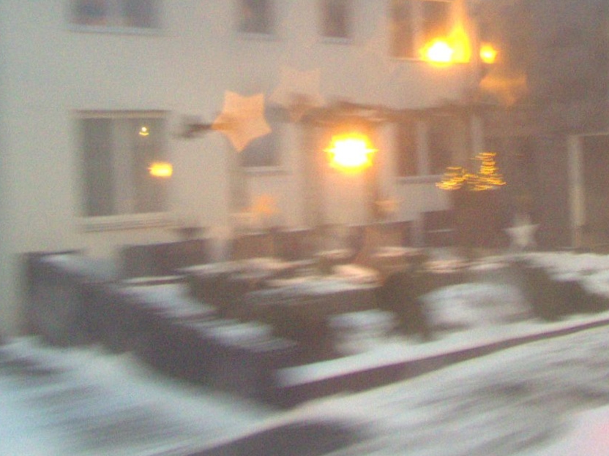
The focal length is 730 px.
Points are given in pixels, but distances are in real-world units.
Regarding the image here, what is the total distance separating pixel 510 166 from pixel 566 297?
10.1 m

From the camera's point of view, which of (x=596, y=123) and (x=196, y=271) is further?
(x=596, y=123)

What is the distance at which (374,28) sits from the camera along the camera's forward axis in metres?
16.5

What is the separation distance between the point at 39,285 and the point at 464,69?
11.5m

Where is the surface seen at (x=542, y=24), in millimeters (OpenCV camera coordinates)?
(5213, -4312, 15833)

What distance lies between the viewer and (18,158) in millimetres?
13037

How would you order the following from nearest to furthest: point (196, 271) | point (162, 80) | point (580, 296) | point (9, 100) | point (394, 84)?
1. point (580, 296)
2. point (196, 271)
3. point (9, 100)
4. point (162, 80)
5. point (394, 84)

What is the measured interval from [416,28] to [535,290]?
11827mm

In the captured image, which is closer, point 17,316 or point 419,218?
point 17,316

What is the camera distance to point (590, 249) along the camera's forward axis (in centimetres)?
1484

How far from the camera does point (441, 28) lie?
18780 mm

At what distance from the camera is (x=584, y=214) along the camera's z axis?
15.5m

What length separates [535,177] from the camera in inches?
751

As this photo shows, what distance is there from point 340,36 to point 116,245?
6801mm

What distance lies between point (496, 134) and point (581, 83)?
274 centimetres

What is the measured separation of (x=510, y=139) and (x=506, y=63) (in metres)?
1.71

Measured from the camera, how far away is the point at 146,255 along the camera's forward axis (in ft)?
43.8

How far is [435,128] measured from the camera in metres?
18.5

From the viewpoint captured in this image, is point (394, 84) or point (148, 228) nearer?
point (148, 228)

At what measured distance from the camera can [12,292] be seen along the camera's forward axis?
1312cm

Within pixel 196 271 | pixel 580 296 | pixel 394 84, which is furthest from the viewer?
pixel 394 84

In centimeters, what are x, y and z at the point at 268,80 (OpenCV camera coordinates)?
(-76, -306, 1536)

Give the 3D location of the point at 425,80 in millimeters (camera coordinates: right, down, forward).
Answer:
(2895, -3410, 17279)
